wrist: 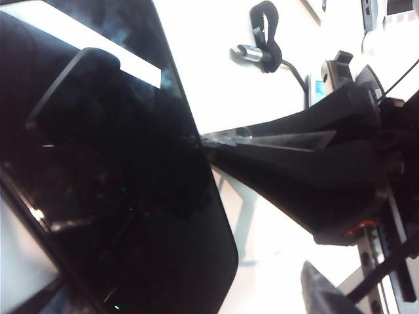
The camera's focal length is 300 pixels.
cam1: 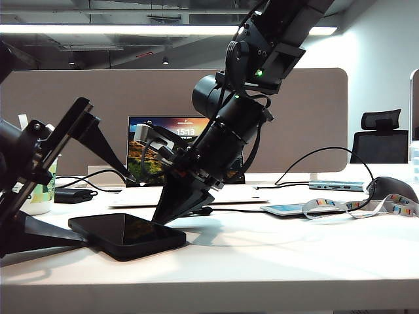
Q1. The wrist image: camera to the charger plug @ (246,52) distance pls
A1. Around 7.1 inches.

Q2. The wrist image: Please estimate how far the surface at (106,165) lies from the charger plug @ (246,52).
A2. Around 4.7 inches.

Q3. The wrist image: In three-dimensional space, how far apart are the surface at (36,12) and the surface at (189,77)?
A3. Around 3.1 inches.

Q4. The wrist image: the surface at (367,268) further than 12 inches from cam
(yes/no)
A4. No.

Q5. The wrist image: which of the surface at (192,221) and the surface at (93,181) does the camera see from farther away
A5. The surface at (192,221).

